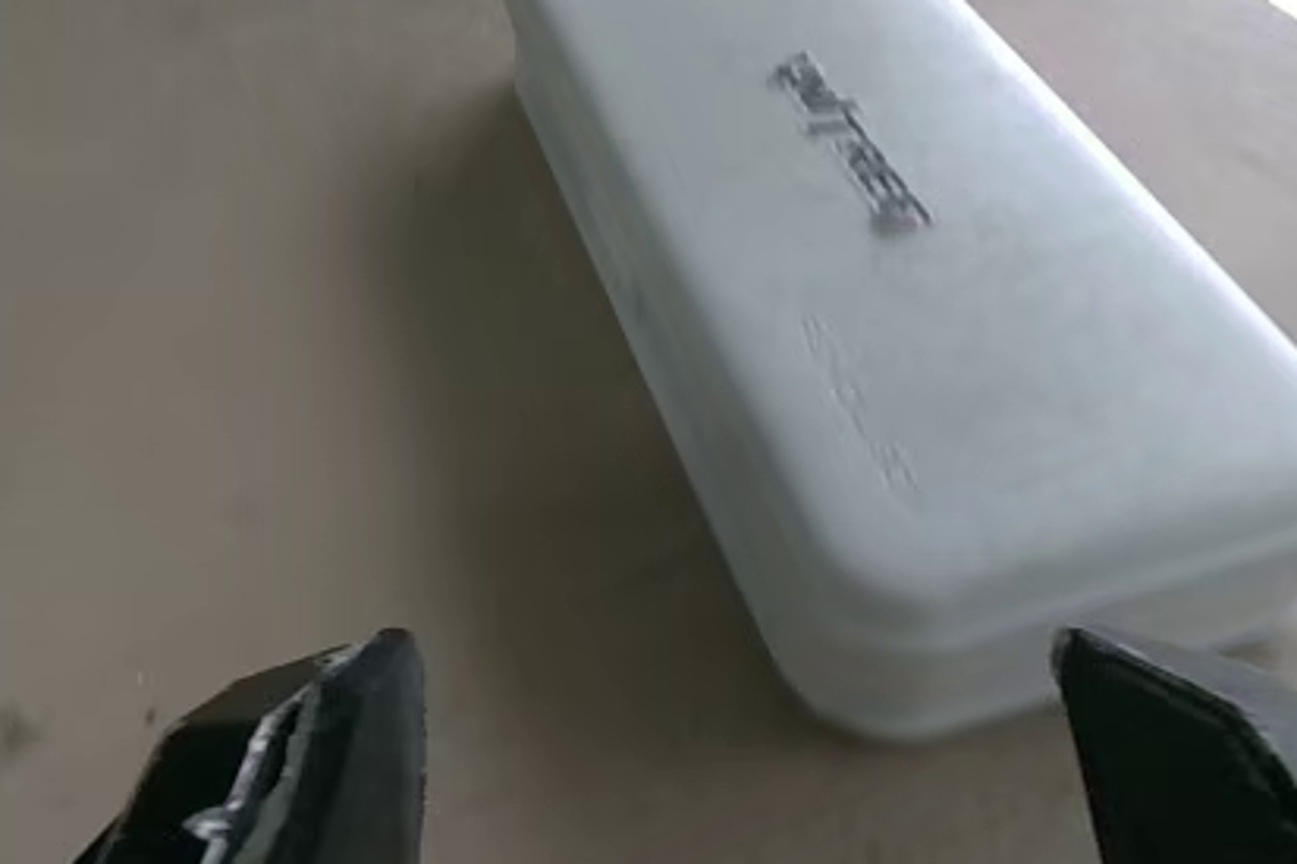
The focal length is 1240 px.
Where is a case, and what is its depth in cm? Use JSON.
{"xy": [931, 287], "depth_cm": 18.5}
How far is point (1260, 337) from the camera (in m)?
0.174
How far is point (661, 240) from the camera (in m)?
0.202
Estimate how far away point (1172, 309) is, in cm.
17.7
